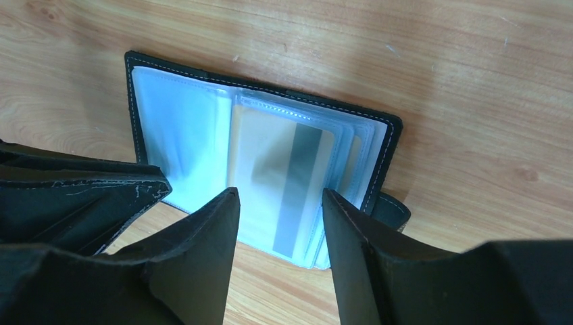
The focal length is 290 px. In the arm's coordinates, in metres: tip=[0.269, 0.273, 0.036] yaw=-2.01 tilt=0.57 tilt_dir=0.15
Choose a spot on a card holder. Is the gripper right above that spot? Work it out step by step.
Card holder: at (230, 131)
Spot straight below the gripper: (280, 185)
Offset right in the image: about -0.028 m
Offset up in the image: about 0.028 m
Image right, in the arm's axes = (cos(yaw), sin(yaw)) = (cos(-2.01), sin(-2.01)) = (-0.425, -0.905)
Image up, in the arm's axes = (-sin(yaw), cos(yaw)) = (0.905, -0.425)
Move = offset right * image right + offset up * image up = -0.028 * (-0.425, -0.905) + 0.028 * (0.905, -0.425) = (0.037, 0.013) m
Target = tip + move = (0.269, 0.273) + (0.037, 0.013) = (0.306, 0.286) m
Distance to move = sqrt(0.037^2 + 0.013^2) = 0.039 m
Lined up (within 0.02 m)? 0.039 >= 0.02, so no
